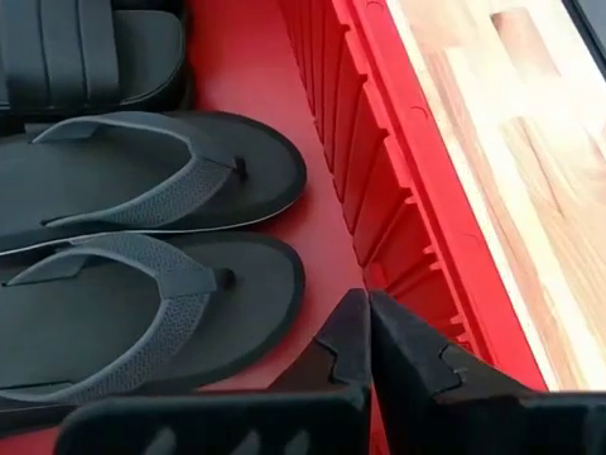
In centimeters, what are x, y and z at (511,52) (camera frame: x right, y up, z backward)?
(23.4, 19.6, -44.1)

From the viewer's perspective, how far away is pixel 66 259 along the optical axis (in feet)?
0.95

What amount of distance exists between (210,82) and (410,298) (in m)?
0.32

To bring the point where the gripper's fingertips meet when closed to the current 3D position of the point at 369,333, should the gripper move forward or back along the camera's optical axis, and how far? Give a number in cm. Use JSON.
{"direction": "back", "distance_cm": 3.0}

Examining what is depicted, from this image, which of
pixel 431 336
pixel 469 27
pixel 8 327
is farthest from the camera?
pixel 469 27

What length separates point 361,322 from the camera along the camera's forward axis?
0.08 metres

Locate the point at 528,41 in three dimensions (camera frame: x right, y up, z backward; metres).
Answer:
(0.255, 0.211, -0.445)

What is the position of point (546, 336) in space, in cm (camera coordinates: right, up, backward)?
(21.5, -9.7, -34.5)

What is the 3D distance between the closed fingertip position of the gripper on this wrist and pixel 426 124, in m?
0.10

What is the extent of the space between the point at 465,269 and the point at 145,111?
0.977ft

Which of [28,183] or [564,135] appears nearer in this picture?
[28,183]

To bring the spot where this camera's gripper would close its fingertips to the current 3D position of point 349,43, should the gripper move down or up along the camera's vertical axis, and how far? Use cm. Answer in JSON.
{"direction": "up", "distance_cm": 11.4}

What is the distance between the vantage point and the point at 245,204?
33.8 centimetres

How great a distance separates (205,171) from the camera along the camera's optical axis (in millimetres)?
304

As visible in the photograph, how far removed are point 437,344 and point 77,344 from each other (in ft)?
0.95

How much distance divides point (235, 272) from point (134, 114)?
143mm

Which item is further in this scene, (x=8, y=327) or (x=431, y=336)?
(x=8, y=327)

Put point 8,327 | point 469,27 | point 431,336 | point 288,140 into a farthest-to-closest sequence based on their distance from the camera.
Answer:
point 469,27 → point 288,140 → point 8,327 → point 431,336

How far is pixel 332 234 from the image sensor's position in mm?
368

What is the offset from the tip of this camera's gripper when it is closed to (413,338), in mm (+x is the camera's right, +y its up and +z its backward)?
(3, 0, 34)

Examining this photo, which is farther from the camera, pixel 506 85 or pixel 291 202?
pixel 506 85

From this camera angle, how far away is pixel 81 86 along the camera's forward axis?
319 millimetres

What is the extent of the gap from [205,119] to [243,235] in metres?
0.11

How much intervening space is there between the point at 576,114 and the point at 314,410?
49.6 cm

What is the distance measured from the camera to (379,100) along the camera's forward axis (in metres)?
0.19

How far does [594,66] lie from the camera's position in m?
0.43

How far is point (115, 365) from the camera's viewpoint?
25.4 cm
